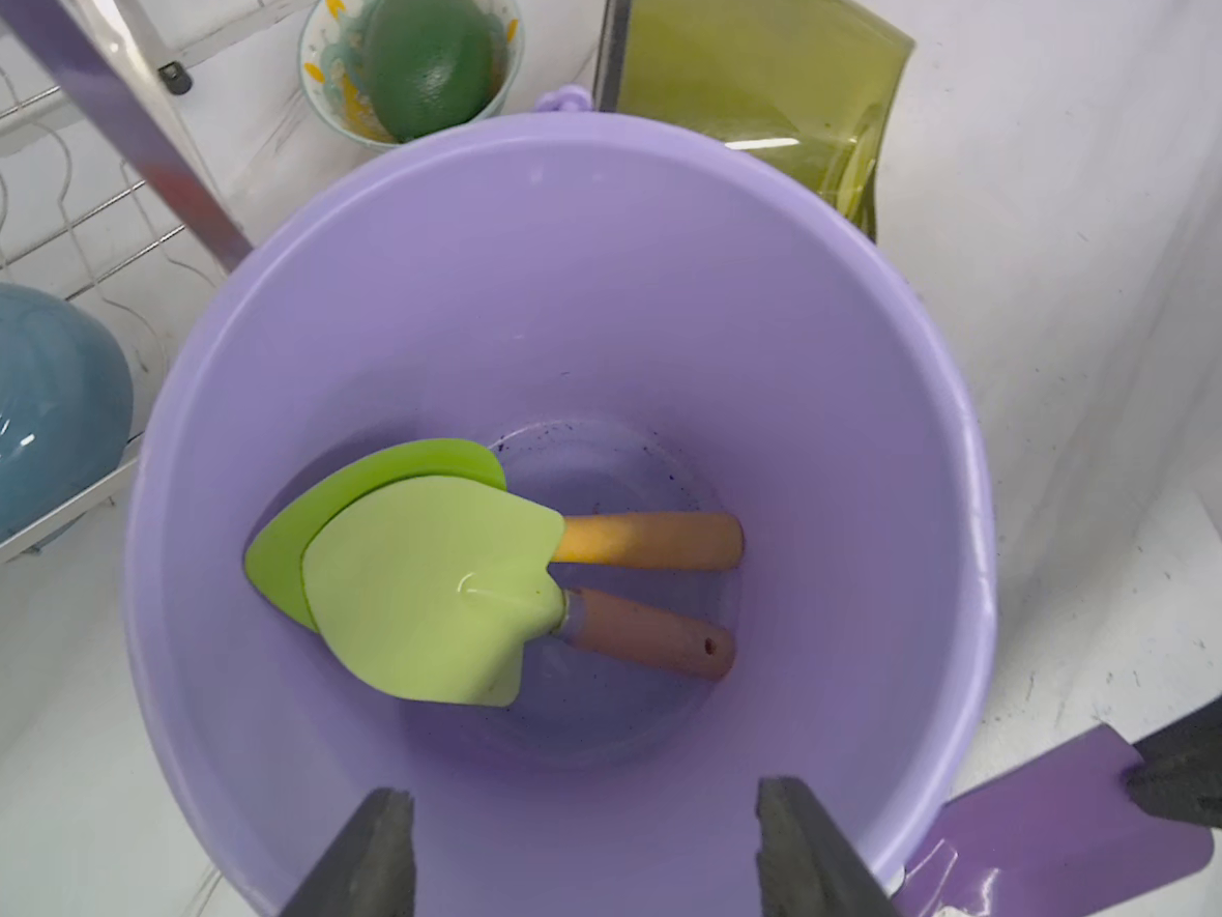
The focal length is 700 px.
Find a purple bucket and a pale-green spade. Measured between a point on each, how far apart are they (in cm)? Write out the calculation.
Purple bucket: pixel (608, 276), depth ≈ 24.1 cm
Pale-green spade: pixel (438, 593), depth ≈ 23.7 cm
Difference in the image plane ≈ 11.7 cm
Depth difference = 24.1 - 23.7 = 0.4 cm
Distance = √(difference in the image plane² + depth difference²) = √(11.7² + 0.4²) = 11.7 cm
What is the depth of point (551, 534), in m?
0.261
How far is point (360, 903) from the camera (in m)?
0.072
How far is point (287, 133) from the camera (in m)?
0.404
